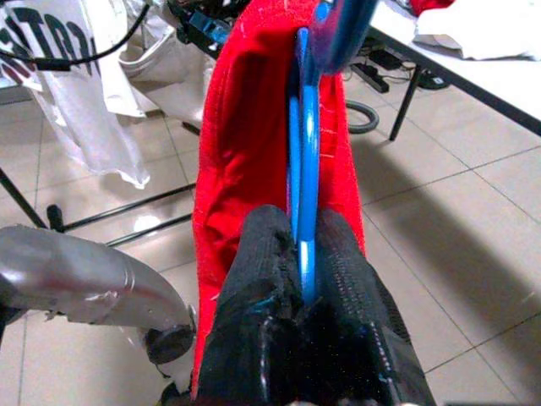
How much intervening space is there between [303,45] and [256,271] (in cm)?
5.9

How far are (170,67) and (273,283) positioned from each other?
33.66 inches

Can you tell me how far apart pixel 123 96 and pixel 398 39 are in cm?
54.7

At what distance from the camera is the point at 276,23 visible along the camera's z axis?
0.094m

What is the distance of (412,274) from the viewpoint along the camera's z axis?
1062 mm

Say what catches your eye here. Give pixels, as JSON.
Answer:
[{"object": "blue hanger", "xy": [303, 211]}]

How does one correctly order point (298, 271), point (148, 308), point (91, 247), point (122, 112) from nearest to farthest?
point (298, 271) → point (91, 247) → point (148, 308) → point (122, 112)

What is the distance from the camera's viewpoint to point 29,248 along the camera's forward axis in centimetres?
34.4

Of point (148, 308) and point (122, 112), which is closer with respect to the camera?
point (148, 308)

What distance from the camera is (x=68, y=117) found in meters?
0.923

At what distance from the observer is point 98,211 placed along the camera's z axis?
1262mm

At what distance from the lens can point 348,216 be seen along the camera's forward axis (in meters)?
0.111

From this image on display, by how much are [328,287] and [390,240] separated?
3.785 ft

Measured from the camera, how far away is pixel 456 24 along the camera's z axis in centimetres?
47.2

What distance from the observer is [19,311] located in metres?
0.351

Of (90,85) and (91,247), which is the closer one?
(91,247)

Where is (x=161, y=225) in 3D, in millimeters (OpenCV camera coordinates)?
(-359, 88, 1171)

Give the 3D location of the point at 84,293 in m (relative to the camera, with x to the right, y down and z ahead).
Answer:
(-0.202, 0.104, 0.382)
